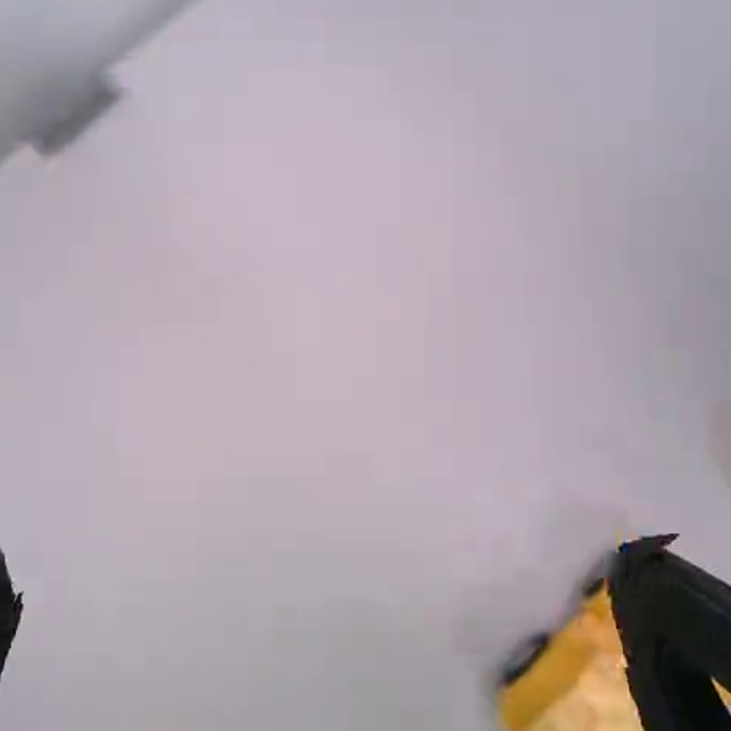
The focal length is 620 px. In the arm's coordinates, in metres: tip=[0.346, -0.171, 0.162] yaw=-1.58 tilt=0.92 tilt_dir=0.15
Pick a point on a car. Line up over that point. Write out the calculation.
Car: at (569, 674)
Going straight down, the gripper lands at: (409, 625)
Gap right in the image ≈ 0.058 m
Gap up in the image ≈ -0.017 m
Image right, in the arm's axes = (cos(yaw), sin(yaw)) = (cos(-1.58), sin(-1.58)) = (-0.009, -1.000)
Image up, in the arm's axes = (-sin(yaw), cos(yaw)) = (1.000, -0.009)
Move = gap right × image right + gap up × image up = 0.058 × (-0.009, -1.000) + (-0.017) × (1.000, -0.009) = (-0.018, -0.058) m
Goal = tip + move = (0.346, -0.171) + (-0.018, -0.058) = (0.328, -0.229) m
Length of the move = √((-0.018)² + (-0.058)²) = 0.061 m
Lined up already (within 0.02 m)? 0.061 ≥ 0.02, so no
